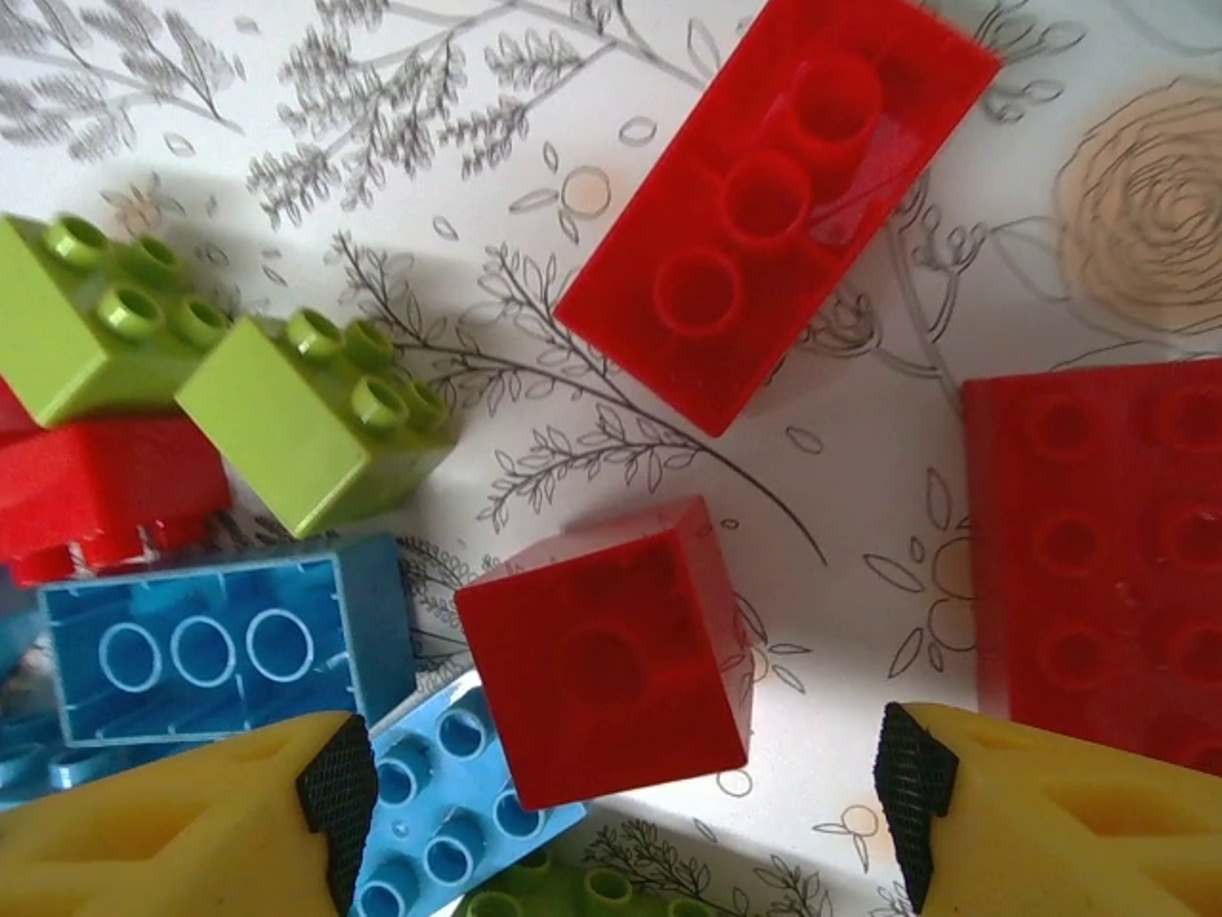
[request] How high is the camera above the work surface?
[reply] 13.4 cm.
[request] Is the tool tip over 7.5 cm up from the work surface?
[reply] Nope.
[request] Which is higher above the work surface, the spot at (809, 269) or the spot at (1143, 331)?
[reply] The spot at (809, 269).
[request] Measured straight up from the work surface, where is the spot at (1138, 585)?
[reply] 2.2 cm.
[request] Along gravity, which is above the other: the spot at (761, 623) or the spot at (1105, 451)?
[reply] The spot at (1105, 451).
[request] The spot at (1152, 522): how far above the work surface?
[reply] 2.2 cm.
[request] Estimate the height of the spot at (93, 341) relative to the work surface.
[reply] 3.1 cm.
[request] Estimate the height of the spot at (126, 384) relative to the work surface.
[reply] 2.3 cm.
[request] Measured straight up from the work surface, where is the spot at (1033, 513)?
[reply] 2.1 cm.
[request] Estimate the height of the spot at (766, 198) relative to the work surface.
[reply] 2.1 cm.
